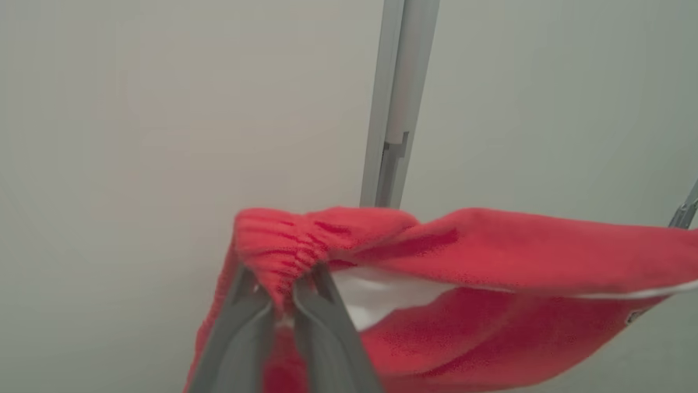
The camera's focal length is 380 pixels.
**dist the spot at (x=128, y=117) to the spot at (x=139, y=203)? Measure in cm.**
About 8 cm.

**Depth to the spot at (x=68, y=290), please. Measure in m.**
About 0.32 m.

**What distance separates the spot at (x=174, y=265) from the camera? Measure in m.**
About 0.37 m.

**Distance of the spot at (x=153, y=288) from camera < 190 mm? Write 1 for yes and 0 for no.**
0

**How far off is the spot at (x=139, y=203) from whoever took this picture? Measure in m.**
About 0.33 m.

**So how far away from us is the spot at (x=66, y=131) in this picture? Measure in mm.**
About 271 mm.

